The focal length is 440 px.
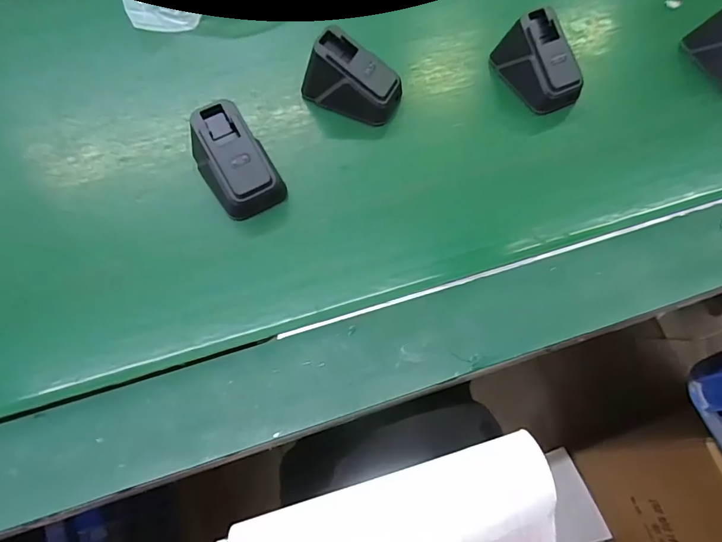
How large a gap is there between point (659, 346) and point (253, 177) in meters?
1.086

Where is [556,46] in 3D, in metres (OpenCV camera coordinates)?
(0.140, -0.162, 0.318)

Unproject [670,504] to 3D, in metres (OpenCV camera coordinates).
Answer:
(0.458, 0.346, 0.654)

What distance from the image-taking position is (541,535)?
236 mm

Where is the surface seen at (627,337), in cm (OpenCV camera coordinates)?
(60.4, 15.2, 100.1)

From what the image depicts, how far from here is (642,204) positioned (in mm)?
316

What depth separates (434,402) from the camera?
0.964ft

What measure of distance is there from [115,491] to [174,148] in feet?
0.707

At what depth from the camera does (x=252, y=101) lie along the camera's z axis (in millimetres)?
333

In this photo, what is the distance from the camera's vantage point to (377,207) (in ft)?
1.016

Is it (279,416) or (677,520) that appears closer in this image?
(279,416)

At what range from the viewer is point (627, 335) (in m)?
1.007

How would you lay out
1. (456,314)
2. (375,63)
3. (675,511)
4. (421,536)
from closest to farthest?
(421,536) → (456,314) → (375,63) → (675,511)

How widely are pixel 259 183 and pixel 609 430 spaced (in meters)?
0.936

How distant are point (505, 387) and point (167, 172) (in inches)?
36.69

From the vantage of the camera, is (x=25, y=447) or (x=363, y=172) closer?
(x=25, y=447)

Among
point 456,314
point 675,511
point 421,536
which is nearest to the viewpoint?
point 421,536

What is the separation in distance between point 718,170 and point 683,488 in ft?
1.657

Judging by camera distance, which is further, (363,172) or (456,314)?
(363,172)

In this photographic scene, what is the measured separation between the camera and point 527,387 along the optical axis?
39.71 inches

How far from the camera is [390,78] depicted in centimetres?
31.4

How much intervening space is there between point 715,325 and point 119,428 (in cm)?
117.1

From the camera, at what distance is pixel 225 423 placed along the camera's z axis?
0.776 ft
